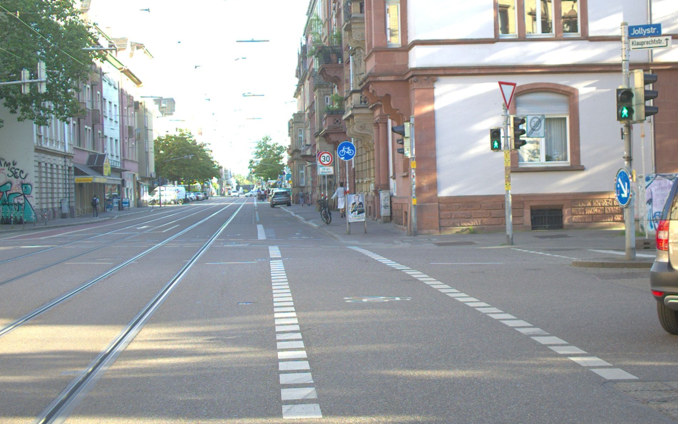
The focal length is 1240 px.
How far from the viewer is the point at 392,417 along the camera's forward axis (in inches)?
318

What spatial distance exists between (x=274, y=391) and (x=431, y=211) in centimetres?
2754

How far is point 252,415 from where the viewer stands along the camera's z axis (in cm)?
824

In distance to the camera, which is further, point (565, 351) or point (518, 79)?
point (518, 79)

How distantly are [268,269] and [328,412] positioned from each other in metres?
14.7

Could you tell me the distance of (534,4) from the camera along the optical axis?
3674cm

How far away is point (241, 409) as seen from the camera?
8.45m

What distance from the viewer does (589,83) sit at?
36719 millimetres

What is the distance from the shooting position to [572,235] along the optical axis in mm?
33408

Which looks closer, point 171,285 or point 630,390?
point 630,390

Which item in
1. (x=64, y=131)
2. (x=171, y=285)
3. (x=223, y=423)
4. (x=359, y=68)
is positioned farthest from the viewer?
(x=64, y=131)

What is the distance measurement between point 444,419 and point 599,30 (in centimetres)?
3028

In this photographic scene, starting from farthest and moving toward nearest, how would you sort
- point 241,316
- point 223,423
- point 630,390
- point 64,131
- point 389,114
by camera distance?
point 64,131 → point 389,114 → point 241,316 → point 630,390 → point 223,423

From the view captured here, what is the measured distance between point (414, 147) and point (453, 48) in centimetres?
481

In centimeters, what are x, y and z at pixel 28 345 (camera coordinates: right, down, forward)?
(-314, 134, 1256)

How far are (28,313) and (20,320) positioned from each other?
2.72ft

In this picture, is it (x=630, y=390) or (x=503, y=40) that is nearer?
(x=630, y=390)

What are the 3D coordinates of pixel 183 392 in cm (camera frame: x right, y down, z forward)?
(-116, 133, 924)

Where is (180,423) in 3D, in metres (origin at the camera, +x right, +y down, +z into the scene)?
(-1.04, 1.37, 8.10)

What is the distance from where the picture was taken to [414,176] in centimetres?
4041

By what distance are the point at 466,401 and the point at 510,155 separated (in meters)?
28.5

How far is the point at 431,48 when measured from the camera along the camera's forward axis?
36.5m

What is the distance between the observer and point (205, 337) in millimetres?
12591
